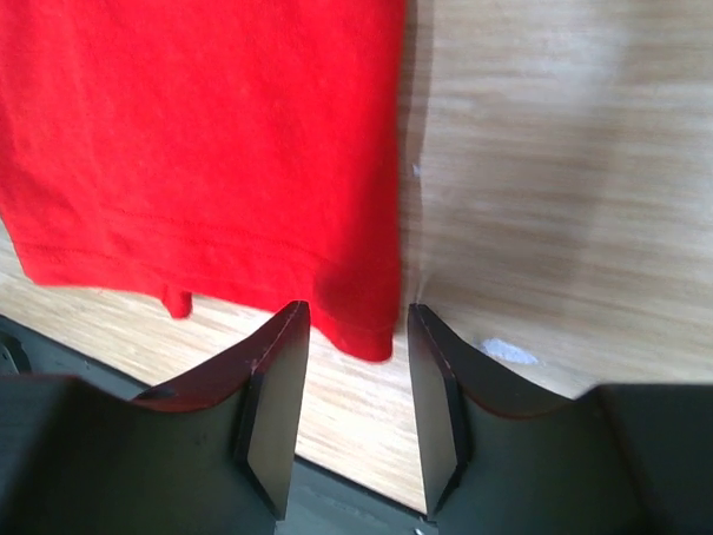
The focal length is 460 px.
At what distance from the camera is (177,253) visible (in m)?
0.19

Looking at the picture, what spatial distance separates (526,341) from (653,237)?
4.5cm

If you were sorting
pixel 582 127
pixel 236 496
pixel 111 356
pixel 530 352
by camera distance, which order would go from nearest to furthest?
pixel 236 496
pixel 582 127
pixel 530 352
pixel 111 356

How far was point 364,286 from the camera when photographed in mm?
148

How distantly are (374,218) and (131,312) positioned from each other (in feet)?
0.56

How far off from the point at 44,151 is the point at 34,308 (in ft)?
0.49

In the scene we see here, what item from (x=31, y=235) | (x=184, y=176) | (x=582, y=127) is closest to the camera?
(x=582, y=127)

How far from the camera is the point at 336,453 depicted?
20.8cm

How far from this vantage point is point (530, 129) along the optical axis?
11.0 centimetres

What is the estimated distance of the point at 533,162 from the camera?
0.11 metres

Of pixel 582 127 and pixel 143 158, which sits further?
pixel 143 158

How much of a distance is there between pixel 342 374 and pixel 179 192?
0.09m

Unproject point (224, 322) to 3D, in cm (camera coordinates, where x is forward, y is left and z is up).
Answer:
(20.8, 5.9, -2.5)

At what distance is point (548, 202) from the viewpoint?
115 millimetres

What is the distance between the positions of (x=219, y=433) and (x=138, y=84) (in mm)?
144

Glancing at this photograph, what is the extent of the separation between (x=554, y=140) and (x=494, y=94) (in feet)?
0.06

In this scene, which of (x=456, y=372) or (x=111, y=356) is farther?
(x=111, y=356)

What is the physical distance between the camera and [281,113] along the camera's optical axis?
13.9 centimetres

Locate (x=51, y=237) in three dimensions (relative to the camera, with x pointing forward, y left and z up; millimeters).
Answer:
(227, 150, 15)

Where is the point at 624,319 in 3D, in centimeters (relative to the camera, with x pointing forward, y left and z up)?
(11.8, -7.0, -1.4)

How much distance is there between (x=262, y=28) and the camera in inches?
5.11

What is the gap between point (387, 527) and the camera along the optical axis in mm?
210

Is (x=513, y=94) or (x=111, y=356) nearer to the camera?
(x=513, y=94)
